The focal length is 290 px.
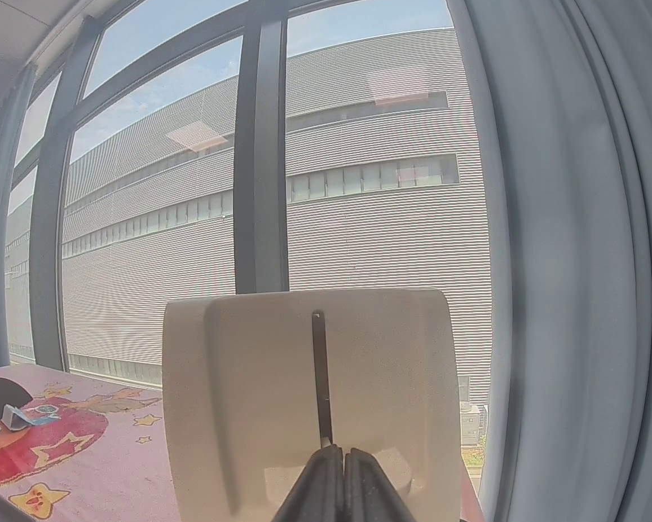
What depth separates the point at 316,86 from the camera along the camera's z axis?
726mm

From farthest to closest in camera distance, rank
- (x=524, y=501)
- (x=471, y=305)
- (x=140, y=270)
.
(x=140, y=270) > (x=471, y=305) > (x=524, y=501)

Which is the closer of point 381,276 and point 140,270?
point 381,276

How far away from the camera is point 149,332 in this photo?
0.895 m

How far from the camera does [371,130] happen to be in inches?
26.52

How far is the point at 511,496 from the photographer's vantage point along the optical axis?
32.9cm

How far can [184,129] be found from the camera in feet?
2.868

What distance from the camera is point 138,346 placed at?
36.13 inches

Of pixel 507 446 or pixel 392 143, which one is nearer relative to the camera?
pixel 507 446

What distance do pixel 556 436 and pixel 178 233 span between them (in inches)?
40.23

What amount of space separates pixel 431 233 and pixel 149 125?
102.6 centimetres

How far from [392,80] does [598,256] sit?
1.928 ft

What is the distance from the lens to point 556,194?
0.353 meters

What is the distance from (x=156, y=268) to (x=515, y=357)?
0.992 meters

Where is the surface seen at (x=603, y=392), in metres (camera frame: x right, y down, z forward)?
(0.377, 0.165, 0.268)

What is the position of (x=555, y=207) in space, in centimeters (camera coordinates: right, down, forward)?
(32.8, -8.9, 35.3)

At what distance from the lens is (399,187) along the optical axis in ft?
2.139

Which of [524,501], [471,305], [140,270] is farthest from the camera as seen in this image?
[140,270]

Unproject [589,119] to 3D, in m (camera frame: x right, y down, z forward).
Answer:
(0.396, -0.236, 0.331)

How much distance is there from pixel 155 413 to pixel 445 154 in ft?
2.374

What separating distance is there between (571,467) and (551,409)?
0.319 feet

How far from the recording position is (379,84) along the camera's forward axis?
665 millimetres

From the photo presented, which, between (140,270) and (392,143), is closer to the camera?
(392,143)
